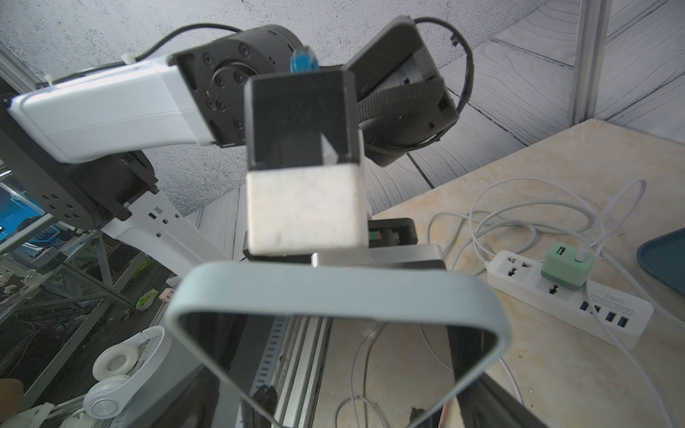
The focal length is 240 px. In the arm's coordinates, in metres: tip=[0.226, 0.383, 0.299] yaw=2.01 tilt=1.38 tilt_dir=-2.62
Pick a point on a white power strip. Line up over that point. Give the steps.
White power strip: at (514, 277)
Spot straight below the gripper: (340, 363)
Gap right in the picture ≈ 0.155 m
Gap up in the picture ≈ 0.181 m
Picture right, in the arm's axes = (cos(yaw), sin(yaw)) = (cos(2.01), sin(2.01)) = (-0.425, 0.905)
Picture up, in the arm's axes = (-sin(yaw), cos(yaw)) = (-0.905, -0.425)
Move = gap right × picture right + gap up × picture up = 0.155 × (-0.425, 0.905) + 0.181 × (-0.905, -0.425) = (-0.230, 0.063) m
New position = tip + move = (0.226, 0.383) + (-0.230, 0.063) = (-0.004, 0.446) m
Distance to move = √((-0.230)² + 0.063²) = 0.238 m
Lined up before moving (within 0.02 m)? 0.238 ≥ 0.02, so no
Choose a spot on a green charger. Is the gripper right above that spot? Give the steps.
Green charger: at (564, 271)
Spot straight below the gripper: (340, 363)
Gap right in the picture ≈ 0.194 m
Gap up in the picture ≈ 0.153 m
Picture right, in the arm's axes = (cos(yaw), sin(yaw)) = (cos(2.01), sin(2.01)) = (-0.425, 0.905)
Picture up, in the arm's axes = (-sin(yaw), cos(yaw)) = (-0.905, -0.425)
Move = gap right × picture right + gap up × picture up = 0.194 × (-0.425, 0.905) + 0.153 × (-0.905, -0.425) = (-0.221, 0.111) m
New position = tip + move = (0.226, 0.383) + (-0.221, 0.111) = (0.005, 0.494) m
Distance to move = √((-0.221)² + 0.111²) = 0.247 m
Lined up (within 0.02 m)? 0.247 ≥ 0.02, so no
